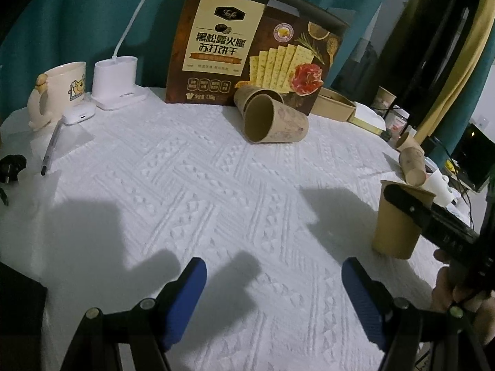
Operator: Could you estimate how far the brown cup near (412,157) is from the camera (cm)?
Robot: 41.6
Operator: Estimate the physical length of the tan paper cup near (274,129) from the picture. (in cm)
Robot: 9.8
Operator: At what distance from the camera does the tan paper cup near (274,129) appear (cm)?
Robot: 27.8
